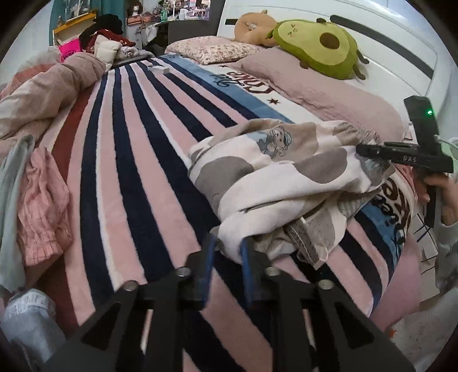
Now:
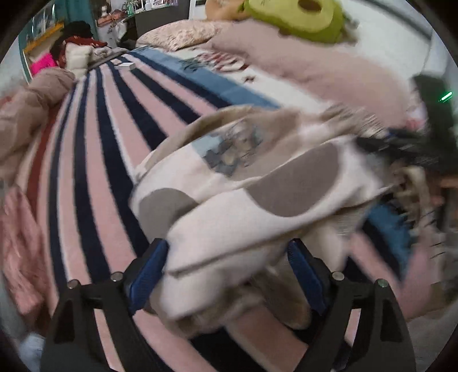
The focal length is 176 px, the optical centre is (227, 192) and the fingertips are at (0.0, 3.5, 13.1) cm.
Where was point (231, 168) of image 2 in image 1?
[273, 154]
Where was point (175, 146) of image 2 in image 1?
[234, 134]
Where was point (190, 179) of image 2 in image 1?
[248, 154]
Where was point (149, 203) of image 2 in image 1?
[215, 165]
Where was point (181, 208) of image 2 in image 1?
[243, 169]
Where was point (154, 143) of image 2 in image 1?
[199, 137]
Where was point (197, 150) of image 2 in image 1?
[252, 138]
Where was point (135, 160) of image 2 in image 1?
[184, 146]
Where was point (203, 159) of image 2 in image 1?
[257, 143]
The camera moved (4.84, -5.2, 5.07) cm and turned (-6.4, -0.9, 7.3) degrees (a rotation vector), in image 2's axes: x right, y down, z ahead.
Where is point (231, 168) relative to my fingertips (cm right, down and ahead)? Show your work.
Same point in image 1: (273, 154)
Lens distortion: small
With the camera's turn undone = (273, 154) rotated by (6.4, 0.9, -7.3) degrees = (271, 127)
Shift in y = 127 − 168 = -41 px
Pixels from centre = 127 − 192 = -65 px
Depth = (focal length × move down − pixels from centre × move ahead) / shift = (176 × (-5.2) − (-65) × 5.07) / (-41) = (-915.2 − (-329.55)) / (-41) = -585.65 / (-41) = 14.3 cm
Right of the camera = (x − centre x) × depth / focal length = (231 − 227) × 14.3 / 176 = 0.3 cm
Down from the camera = (y − centre y) × depth / focal length = (168 − 192) × 14.3 / 176 = -2.0 cm
Offset = (right, down, depth) − fingertips = (0.3, -2.0, 14.3) − (0.0, 3.5, 13.1) = (0.3, -5.5, 1.2) cm
Between the fingers? no
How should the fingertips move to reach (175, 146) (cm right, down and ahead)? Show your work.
Same point in image 1: (234, 134)
Lens distortion: small
With the camera's turn undone = (234, 134) rotated by (6.4, 0.9, -7.3) degrees = (228, 111)
Shift in x = 228 − 175 = 53 px
Pixels from centre = 228 − 227 = 1 px
Depth = (focal length × move right − pixels from centre × move ahead) / shift = (176 × 4.84 − 1 × 5.07) / 53 = (851.84 − 5.07) / 53 = 846.77 / 53 = 16.0 cm
Right of the camera ≈ -5.0 cm
Down from the camera ≈ -4.5 cm
Offset = (right, down, depth) − fingertips = (-5.0, -4.5, 16.0) − (0.0, 3.5, 13.1) = (-5.0, -8.0, 2.9) cm
Between the fingers? no
